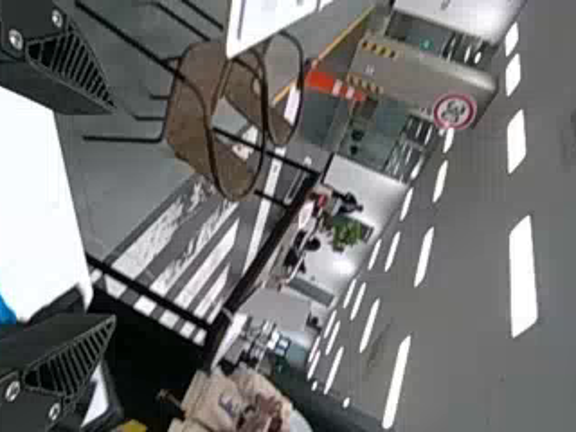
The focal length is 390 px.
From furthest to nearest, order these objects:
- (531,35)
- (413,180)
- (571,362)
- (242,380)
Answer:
(413,180)
(531,35)
(571,362)
(242,380)

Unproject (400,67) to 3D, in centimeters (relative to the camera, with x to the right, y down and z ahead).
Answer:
(215.4, -288.1, 771.2)

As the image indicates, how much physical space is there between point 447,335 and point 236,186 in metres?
3.638

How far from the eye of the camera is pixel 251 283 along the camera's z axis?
5.058ft

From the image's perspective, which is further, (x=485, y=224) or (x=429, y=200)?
(x=429, y=200)

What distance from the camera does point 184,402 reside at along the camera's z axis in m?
1.507

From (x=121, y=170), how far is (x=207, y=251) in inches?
90.86

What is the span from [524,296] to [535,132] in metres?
2.358

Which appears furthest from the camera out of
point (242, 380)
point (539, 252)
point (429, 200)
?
point (429, 200)

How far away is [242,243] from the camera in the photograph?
574.7cm

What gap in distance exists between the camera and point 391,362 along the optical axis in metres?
5.751

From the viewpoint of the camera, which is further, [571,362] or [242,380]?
[571,362]

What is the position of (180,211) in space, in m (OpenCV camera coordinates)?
(-0.858, -0.036, 3.047)

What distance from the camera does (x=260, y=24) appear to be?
1.110 meters

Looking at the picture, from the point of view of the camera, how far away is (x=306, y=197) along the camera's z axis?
2.081 metres

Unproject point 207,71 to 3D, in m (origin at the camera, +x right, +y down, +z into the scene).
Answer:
(-0.328, -0.590, 1.556)

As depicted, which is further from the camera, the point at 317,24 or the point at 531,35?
the point at 531,35

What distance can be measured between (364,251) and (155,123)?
29.877ft

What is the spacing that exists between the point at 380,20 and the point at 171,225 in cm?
807.6

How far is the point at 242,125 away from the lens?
11.695 ft

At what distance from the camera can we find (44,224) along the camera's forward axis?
55.7 centimetres

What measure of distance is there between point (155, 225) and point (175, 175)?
394 millimetres

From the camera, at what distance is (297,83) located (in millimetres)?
4704
